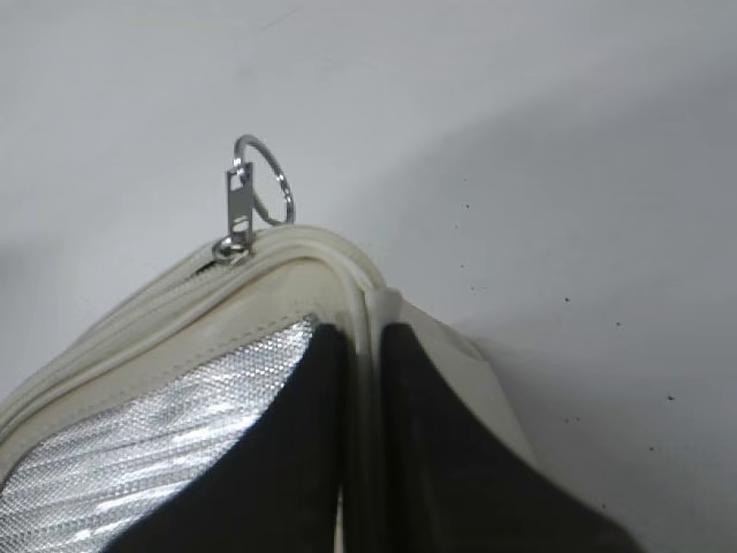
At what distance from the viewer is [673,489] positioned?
20.2 centimetres

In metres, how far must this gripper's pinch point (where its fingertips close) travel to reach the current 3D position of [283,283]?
0.026

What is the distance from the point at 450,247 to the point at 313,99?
0.434 ft

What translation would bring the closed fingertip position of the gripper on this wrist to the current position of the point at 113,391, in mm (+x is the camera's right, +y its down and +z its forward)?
(-58, 6, 10)

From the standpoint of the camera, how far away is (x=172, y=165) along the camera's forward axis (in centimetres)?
36.4

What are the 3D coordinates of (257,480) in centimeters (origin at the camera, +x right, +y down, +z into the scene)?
(-1.4, 2.7, 6.8)

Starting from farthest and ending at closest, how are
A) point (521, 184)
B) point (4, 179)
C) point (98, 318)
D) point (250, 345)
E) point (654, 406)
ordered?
point (4, 179), point (98, 318), point (521, 184), point (654, 406), point (250, 345)

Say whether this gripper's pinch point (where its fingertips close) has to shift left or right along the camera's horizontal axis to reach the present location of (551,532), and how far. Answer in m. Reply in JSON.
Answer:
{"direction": "right", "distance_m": 0.019}

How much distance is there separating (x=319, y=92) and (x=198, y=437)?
0.254 m

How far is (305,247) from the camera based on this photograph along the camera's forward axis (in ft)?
0.403

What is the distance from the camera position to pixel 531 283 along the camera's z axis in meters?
0.247

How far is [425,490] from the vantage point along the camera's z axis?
2.58 inches

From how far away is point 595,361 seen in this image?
22.6 cm

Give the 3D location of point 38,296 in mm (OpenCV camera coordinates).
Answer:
(-216, 27, 370)

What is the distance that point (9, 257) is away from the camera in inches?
15.61

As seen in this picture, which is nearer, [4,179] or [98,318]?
[98,318]

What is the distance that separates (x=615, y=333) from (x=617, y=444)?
0.138 ft

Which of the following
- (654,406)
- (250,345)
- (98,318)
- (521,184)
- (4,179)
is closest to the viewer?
(250,345)

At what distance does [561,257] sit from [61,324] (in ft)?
0.975

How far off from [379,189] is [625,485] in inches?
6.76

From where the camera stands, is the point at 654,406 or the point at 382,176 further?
the point at 382,176

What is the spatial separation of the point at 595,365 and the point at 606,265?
0.139 ft

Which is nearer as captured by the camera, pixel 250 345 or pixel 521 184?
pixel 250 345

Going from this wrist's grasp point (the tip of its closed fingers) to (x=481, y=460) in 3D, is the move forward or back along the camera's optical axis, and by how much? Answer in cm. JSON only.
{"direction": "back", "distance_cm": 4.9}

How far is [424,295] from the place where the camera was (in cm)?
26.5

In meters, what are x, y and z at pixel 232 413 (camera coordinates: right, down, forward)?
(-0.029, 0.033, 0.118)

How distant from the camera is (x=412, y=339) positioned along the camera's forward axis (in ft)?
0.360
